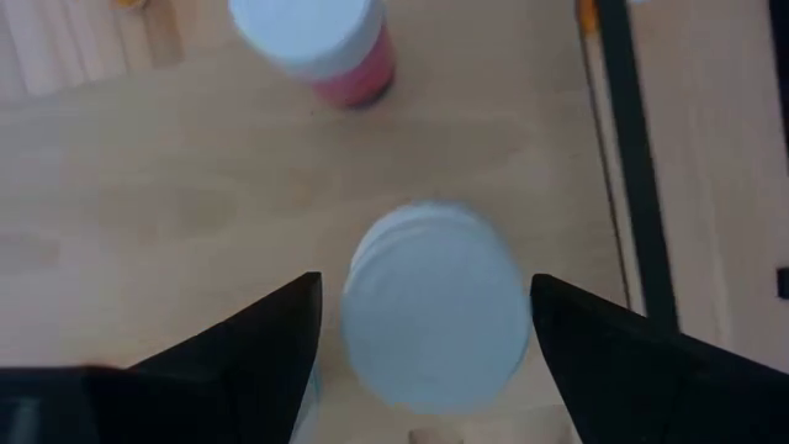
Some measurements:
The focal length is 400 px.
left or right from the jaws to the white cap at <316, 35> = left
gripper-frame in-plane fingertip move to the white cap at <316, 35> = 3.1 cm to the left / 6.7 cm up
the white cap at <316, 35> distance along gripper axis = 1.7 cm
